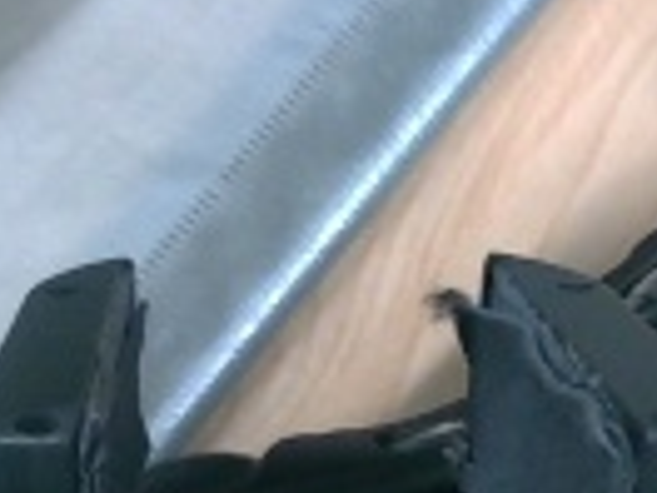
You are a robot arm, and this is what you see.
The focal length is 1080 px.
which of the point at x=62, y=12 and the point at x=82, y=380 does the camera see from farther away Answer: the point at x=62, y=12
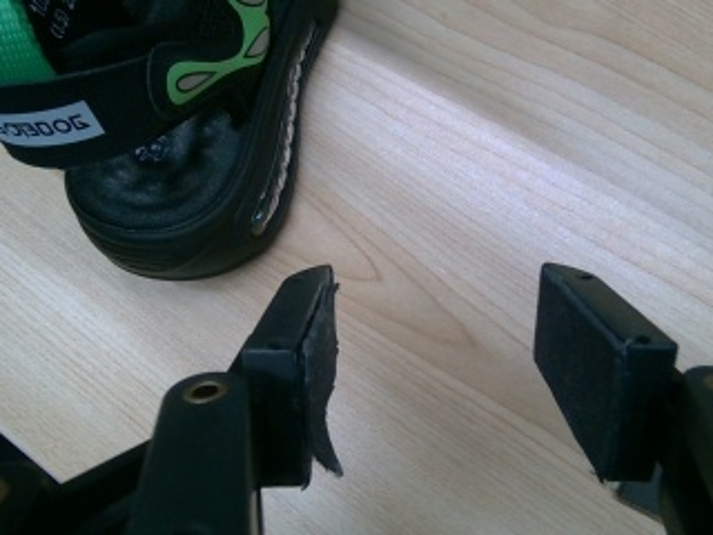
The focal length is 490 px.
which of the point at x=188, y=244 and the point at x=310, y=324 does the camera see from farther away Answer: the point at x=188, y=244
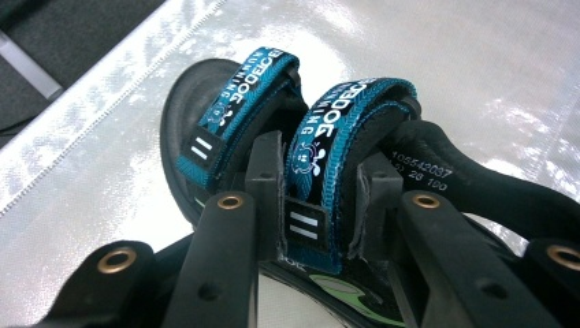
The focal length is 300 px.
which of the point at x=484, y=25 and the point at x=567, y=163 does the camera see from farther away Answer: the point at x=484, y=25
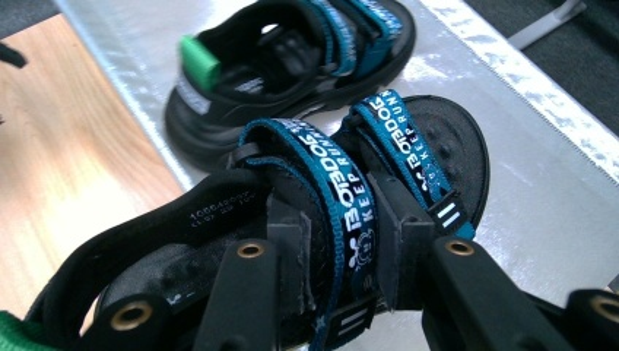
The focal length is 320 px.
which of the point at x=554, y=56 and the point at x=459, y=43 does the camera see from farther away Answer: the point at x=554, y=56
